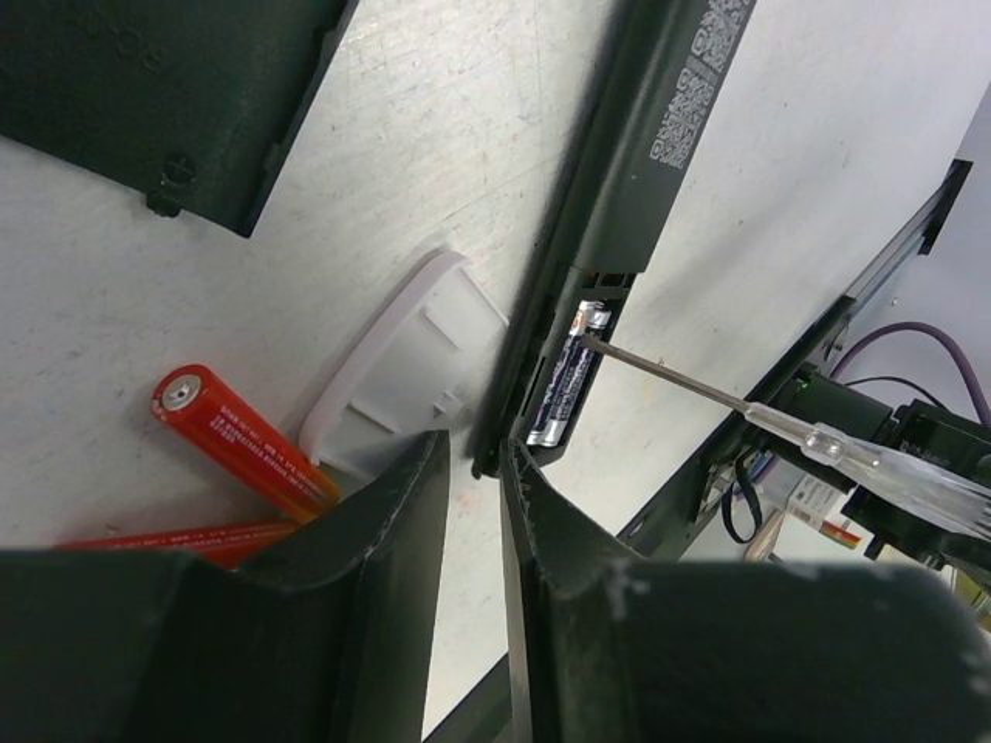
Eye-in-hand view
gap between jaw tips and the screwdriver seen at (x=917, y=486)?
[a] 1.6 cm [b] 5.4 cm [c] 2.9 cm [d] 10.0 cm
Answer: [d] 10.0 cm
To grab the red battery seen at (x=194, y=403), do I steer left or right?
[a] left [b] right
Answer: [a] left
